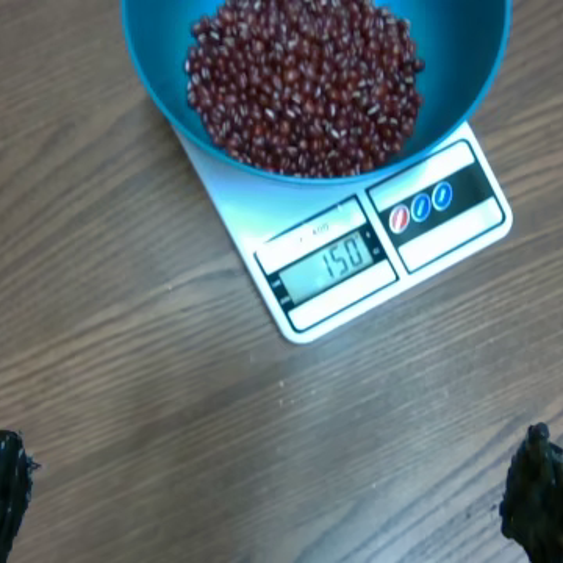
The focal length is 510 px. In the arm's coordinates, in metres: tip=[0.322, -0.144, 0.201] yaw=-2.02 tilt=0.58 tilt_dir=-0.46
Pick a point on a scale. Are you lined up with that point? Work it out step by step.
Scale: at (462, 211)
Where the gripper would land: (270, 383)
Error right in the image ≈ 0.109 m
Error up in the image ≈ 0.100 m
Image right, in the arm's axes = (cos(yaw), sin(yaw)) = (cos(-2.02), sin(-2.02)) = (-0.434, -0.901)
Image up, in the arm's axes = (-sin(yaw), cos(yaw)) = (0.901, -0.434)
Move = error right * image right + error up * image up = 0.109 * (-0.434, -0.901) + 0.100 * (0.901, -0.434) = (0.043, -0.142) m
Target = tip + move = (0.322, -0.144) + (0.043, -0.142) = (0.365, -0.286) m
Length of the move = sqrt(0.043^2 + (-0.142)^2) = 0.148 m
Lined up (within 0.02 m)? 0.148 >= 0.02, so no
